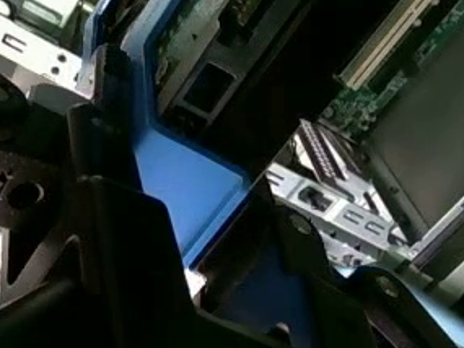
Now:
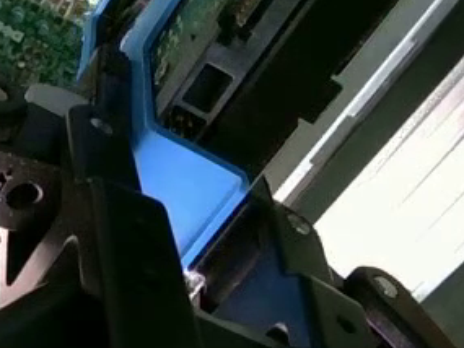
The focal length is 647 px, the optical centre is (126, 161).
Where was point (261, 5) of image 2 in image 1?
moved
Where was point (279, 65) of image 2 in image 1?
moved
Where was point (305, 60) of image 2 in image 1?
moved
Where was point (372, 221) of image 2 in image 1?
out of view
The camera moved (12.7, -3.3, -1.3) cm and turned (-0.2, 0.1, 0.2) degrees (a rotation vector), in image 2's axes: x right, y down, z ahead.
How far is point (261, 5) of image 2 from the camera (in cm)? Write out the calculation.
Match in image 1: it moved, so can't triangulate
Depth by eye ≈ 12.8 cm
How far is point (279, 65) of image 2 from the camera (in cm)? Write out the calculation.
Match in image 1: it moved, so can't triangulate
Depth by eye ≈ 13.1 cm
